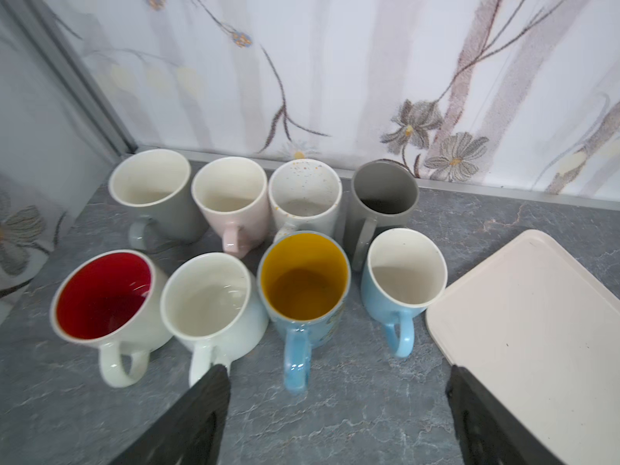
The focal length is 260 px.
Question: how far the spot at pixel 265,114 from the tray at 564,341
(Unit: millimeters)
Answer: 524

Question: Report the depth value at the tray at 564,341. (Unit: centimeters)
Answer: 30.6

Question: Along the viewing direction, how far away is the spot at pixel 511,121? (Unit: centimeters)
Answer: 36.6

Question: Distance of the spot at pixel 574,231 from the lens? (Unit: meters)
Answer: 0.393

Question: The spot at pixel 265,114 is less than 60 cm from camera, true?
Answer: Yes

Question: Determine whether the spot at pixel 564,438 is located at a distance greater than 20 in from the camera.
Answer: No

